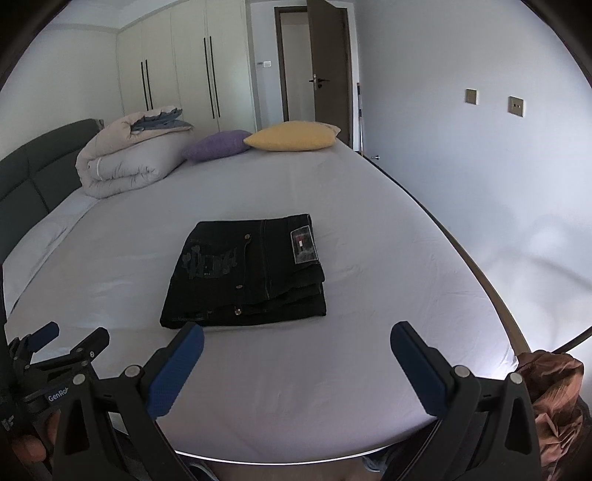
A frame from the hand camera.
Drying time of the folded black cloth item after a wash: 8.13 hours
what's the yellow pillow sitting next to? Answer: It's on the bed next to the purple pillow.
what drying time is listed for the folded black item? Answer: 8.13 hours
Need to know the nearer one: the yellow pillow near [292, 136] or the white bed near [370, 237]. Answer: Checking the yellow pillow near [292, 136] against the white bed near [370, 237], the one with less depth is the white bed.
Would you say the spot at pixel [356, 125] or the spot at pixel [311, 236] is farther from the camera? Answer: Ranking the spot at pixel [356, 125] and the spot at pixel [311, 236] by depth, the farther comes out as the spot at pixel [356, 125].
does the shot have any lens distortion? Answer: yes, wide-angle, edges look curved
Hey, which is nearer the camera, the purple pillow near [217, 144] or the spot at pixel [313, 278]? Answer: The nearer to the camera, of the purple pillow near [217, 144] and the spot at pixel [313, 278], is the spot at pixel [313, 278].
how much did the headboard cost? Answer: can't tell from a photo
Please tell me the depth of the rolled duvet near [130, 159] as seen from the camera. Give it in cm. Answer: Relative to the camera, the rolled duvet near [130, 159] sits at a depth of 83.6 cm.
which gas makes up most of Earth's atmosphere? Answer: nitrogen
